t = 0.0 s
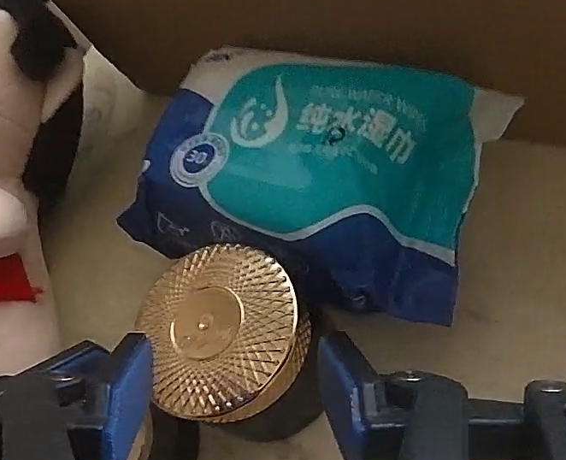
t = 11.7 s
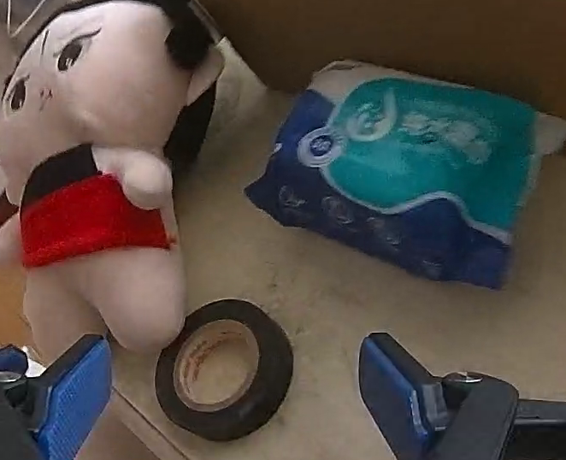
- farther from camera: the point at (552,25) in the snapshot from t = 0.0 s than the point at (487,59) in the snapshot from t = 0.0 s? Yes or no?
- no
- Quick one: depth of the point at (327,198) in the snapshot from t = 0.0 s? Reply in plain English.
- The depth is 16.2 cm.
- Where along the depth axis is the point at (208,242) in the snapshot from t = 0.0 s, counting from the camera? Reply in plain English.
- About 18.9 cm from the camera.
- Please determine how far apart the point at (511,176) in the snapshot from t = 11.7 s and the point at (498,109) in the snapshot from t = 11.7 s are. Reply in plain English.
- About 2.6 cm apart.
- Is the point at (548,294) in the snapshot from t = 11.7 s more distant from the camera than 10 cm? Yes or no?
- yes
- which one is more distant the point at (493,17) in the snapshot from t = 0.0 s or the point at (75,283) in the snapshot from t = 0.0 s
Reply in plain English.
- Looks like the point at (75,283) in the snapshot from t = 0.0 s.
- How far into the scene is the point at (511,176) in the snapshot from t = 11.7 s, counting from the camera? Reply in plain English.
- The point at (511,176) in the snapshot from t = 11.7 s sits about 21.9 cm away.
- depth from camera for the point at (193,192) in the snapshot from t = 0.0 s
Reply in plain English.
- Close to 18.1 cm.
